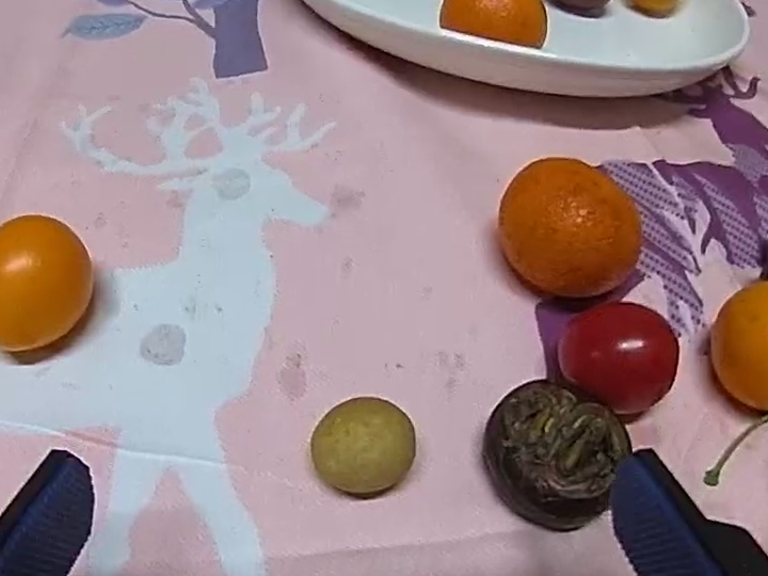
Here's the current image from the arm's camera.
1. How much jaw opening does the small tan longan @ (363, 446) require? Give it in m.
Best guess: 0.024 metres.
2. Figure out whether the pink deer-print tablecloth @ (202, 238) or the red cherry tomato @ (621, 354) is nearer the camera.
That's the red cherry tomato.
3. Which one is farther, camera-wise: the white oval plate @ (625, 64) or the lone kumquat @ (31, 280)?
The white oval plate sits farther back.
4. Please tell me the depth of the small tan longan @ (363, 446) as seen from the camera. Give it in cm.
Its depth is about 14.2 centimetres.
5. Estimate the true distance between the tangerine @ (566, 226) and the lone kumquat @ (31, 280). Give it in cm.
roughly 14.5 centimetres
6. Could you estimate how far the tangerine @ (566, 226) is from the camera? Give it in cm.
Somewhere near 17.2 centimetres.
